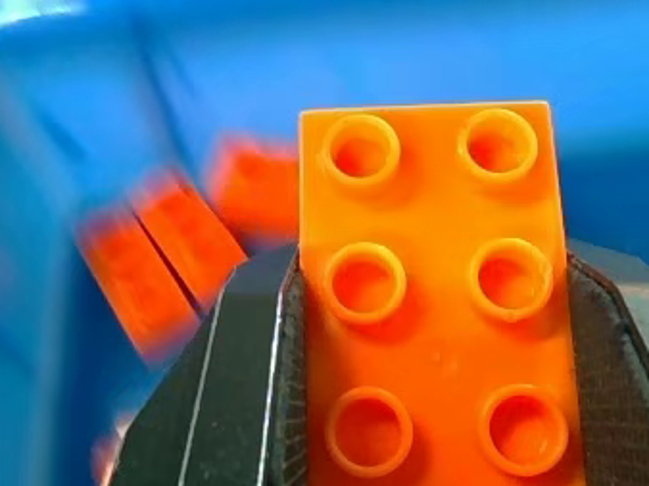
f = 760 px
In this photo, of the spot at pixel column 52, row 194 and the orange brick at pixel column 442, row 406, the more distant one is the spot at pixel column 52, row 194.
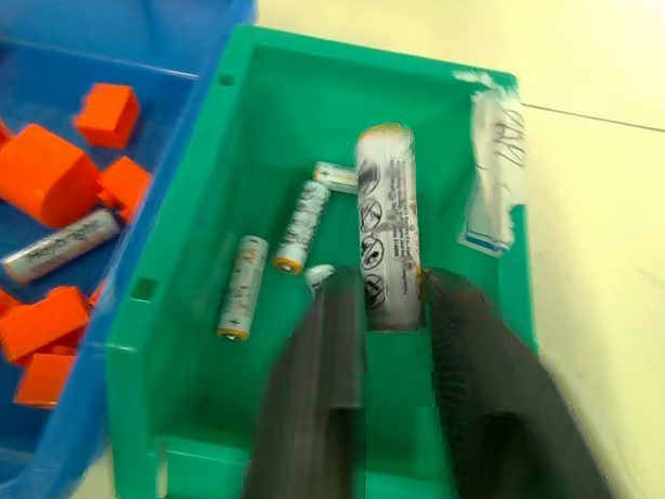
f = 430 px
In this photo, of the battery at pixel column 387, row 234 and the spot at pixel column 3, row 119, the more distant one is the spot at pixel column 3, row 119.
